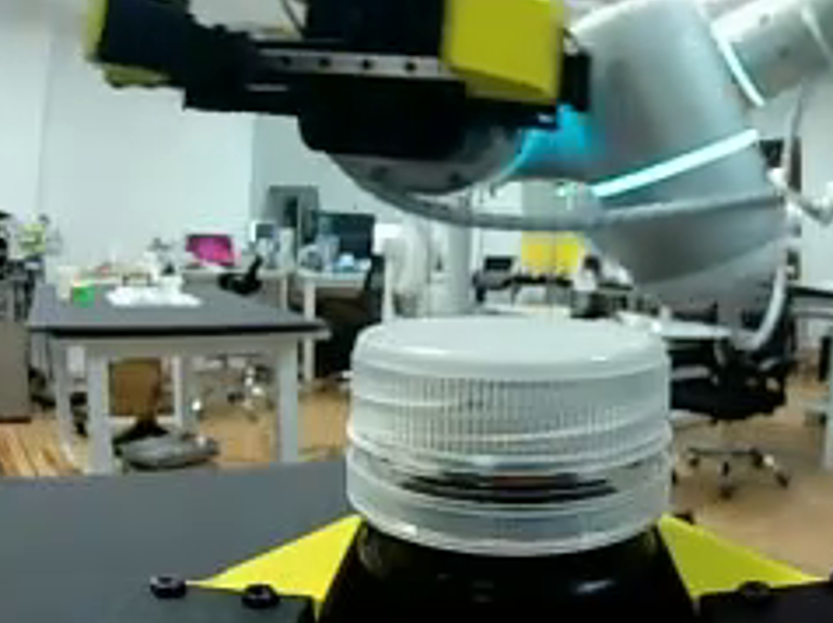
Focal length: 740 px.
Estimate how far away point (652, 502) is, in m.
0.093
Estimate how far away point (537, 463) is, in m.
0.087
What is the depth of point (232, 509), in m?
0.565
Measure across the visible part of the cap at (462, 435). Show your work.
True size: about 4.4 cm
Edges: (348, 435), (670, 435)
Size in pixels = 670 - 348 = 322 px
